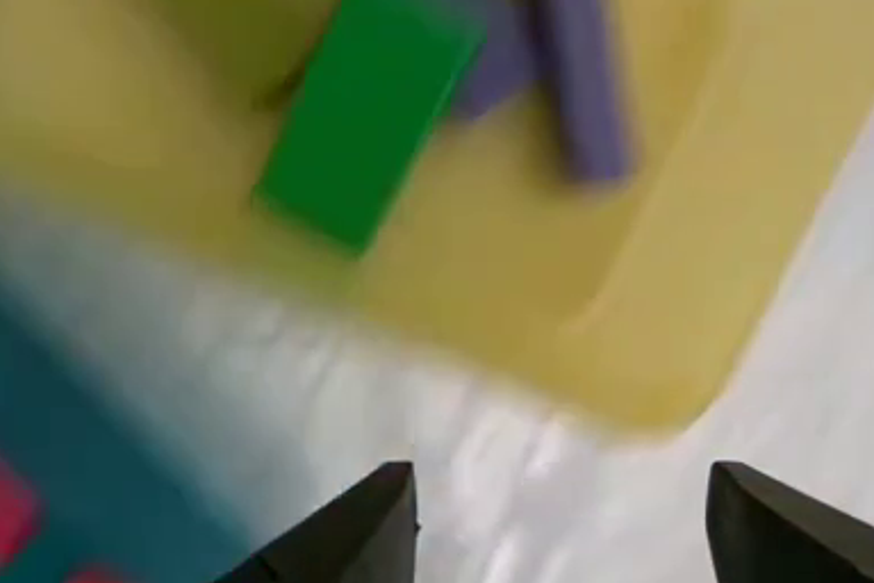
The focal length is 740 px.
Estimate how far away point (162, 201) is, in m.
0.191
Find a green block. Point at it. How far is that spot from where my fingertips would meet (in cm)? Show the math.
Where the fingertips would meet: at (558, 509), depth ≈ 10.9 cm
Green block: at (392, 58), depth ≈ 16.8 cm
Ahead = object depth − fingertip depth = 16.8 − 10.9 = 5.9 cm
Right of the fingertips ≈ -3.2 cm
Down from the fingertips ≈ -9.2 cm
Distance = √(ahead² + right² + down²) = √(5.9² + (-3.2)² + (-9.2)²) = 11.4 cm
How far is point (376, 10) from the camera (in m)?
0.163
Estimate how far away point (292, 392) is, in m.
0.210
